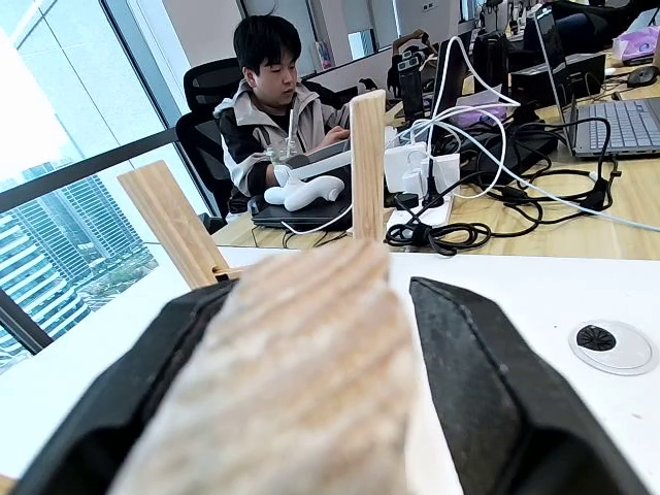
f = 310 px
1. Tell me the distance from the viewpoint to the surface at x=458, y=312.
6.9 cm
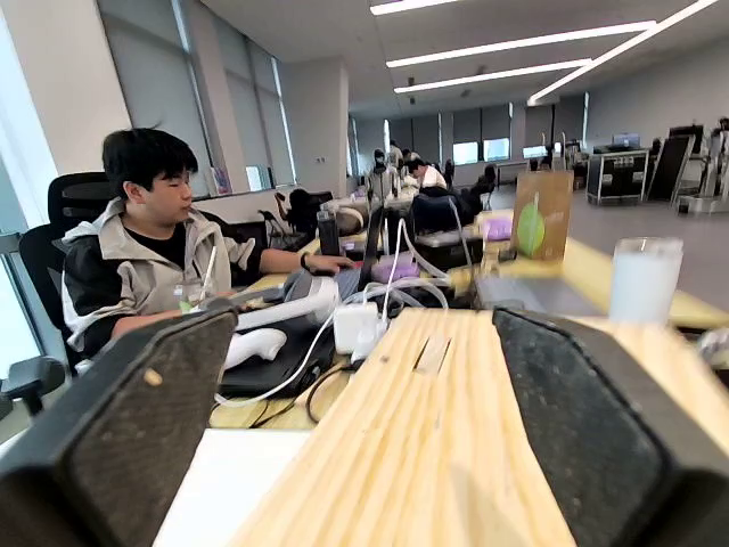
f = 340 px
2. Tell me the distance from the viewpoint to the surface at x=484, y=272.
109.4 cm
